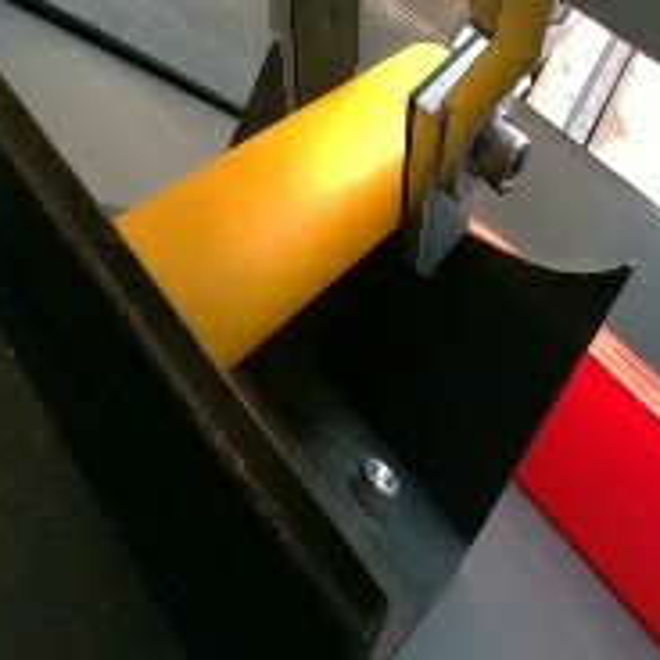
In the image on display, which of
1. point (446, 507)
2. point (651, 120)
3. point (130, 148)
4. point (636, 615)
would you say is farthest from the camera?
point (651, 120)

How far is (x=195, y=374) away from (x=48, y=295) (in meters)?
0.048

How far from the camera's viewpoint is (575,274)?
135mm

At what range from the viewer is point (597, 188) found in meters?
0.536

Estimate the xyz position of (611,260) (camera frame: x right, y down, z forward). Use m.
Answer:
(0.270, -0.050, 0.523)

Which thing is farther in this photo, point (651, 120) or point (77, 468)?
point (651, 120)

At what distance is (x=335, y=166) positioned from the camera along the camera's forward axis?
0.121 metres

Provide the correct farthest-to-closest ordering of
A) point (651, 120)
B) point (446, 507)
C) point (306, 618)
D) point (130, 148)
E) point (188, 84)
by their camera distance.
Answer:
point (651, 120)
point (188, 84)
point (130, 148)
point (446, 507)
point (306, 618)

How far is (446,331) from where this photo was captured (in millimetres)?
151

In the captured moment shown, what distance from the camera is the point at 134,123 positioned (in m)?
0.256

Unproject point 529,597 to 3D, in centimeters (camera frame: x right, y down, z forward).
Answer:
(5.9, 5.9, 16.7)

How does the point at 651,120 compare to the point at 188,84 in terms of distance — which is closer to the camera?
the point at 188,84

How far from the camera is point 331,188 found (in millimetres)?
120

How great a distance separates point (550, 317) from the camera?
0.138 meters

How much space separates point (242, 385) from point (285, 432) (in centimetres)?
1.4

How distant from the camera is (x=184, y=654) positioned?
86mm

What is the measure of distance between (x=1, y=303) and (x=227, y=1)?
14.09 inches

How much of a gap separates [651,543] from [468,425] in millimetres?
104

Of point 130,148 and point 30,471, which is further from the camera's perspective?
point 130,148

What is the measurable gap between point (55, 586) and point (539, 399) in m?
0.110

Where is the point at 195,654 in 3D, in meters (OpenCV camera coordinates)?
(-0.020, 0.037, 0.087)

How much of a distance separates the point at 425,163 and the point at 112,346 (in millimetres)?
66

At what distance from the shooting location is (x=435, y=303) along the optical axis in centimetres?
15.3
